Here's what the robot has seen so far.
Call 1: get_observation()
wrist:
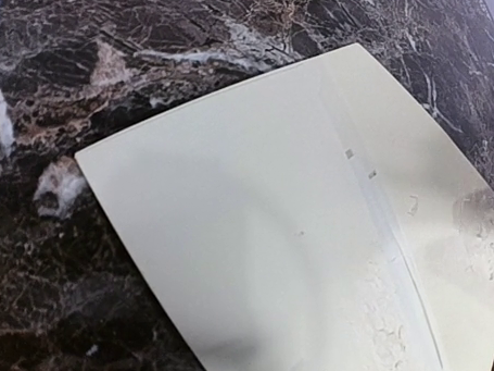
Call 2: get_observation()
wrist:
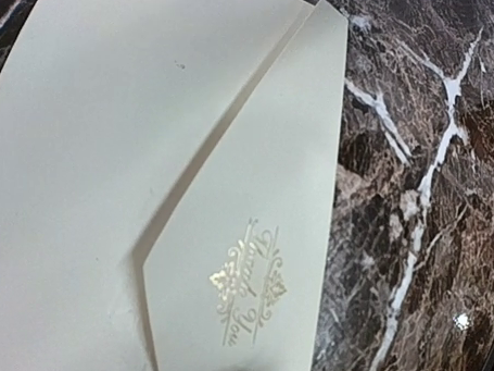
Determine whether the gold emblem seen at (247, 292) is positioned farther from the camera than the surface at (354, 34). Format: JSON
{"answer": false}
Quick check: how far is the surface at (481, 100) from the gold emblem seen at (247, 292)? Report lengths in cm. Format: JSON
{"answer_cm": 18.7}
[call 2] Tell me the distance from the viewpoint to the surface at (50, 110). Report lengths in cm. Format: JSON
{"answer_cm": 9.1}
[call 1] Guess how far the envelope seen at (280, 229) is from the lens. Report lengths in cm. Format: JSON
{"answer_cm": 11.7}
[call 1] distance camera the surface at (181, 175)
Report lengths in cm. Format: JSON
{"answer_cm": 10.3}
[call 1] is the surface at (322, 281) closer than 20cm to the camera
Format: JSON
{"answer": true}
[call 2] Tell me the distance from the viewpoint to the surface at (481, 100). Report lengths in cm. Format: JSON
{"answer_cm": 19.2}
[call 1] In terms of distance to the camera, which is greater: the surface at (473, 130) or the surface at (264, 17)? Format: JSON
{"answer": "surface at (473, 130)"}
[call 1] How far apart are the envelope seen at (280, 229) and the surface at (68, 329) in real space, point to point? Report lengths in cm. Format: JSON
{"answer_cm": 7.0}
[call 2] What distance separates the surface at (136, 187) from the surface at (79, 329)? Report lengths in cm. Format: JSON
{"answer_cm": 4.0}
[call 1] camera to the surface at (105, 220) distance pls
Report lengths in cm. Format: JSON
{"answer_cm": 8.9}
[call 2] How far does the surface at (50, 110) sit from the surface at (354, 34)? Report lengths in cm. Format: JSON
{"answer_cm": 12.5}
